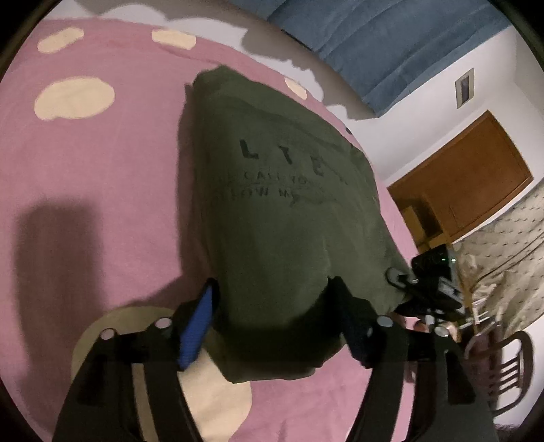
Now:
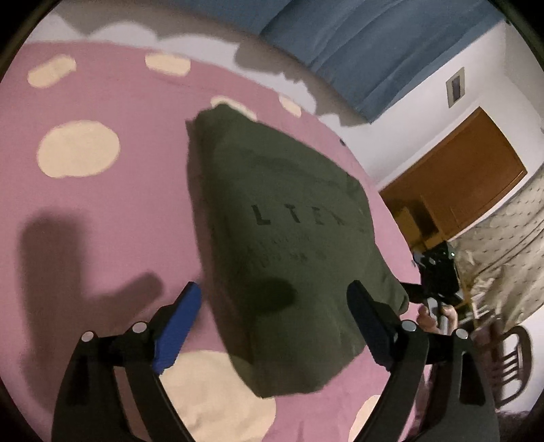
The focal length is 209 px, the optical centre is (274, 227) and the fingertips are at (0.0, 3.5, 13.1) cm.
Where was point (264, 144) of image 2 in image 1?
[261, 97]
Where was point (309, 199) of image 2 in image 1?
[307, 149]
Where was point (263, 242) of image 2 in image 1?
[248, 173]
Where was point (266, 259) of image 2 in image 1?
[249, 189]
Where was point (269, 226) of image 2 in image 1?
[257, 160]
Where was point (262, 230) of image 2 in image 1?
[249, 163]
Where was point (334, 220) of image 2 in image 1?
[335, 176]
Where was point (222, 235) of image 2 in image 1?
[201, 165]
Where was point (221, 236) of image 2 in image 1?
[200, 168]
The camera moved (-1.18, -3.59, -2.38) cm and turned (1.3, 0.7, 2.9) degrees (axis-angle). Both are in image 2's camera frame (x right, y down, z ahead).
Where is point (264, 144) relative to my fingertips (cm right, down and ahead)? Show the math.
Match in image 1: (261, 97)
Lens distortion: too large to triangulate
Depth by eye ≈ 21.7 cm
Right of the camera ≈ -1.1 cm
Down from the camera ≈ -9.1 cm
From the fingertips = (right, down, depth) - fingertips = (-1.1, -9.1, 21.7) - (0.0, 3.5, 13.1) = (-1.1, -12.6, 8.6) cm
Between the fingers? no
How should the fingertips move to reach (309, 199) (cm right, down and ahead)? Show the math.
Match in image 1: (307, 149)
Lens distortion: small
Corrected for the turn = (307, 149) rotated by (-1.3, -0.7, -2.9) degrees = (300, 153)
Disparity in y = 153 - 199 = -46 px
Pixels from centre = 153 - 227 = -74 px
Depth = (focal length × move down - pixels from centre × move ahead) / disparity = (209 × (-3.59) - (-74) × (-2.38)) / (-46) = (-750.31 - 176.12) / (-46) = -926.43 / (-46) = 20.1 cm
Right of the camera = (x - centre x) × depth / focal length = (309 - 274) × 20.1 / 209 = 3.4 cm
Down from the camera = (y - centre y) × depth / focal length = (199 - 227) × 20.1 / 209 = -2.7 cm
From the fingertips = (right, down, depth) - fingertips = (3.4, -2.7, 20.1) - (0.0, 3.5, 13.1) = (3.4, -6.2, 7.0) cm
Between the fingers? no
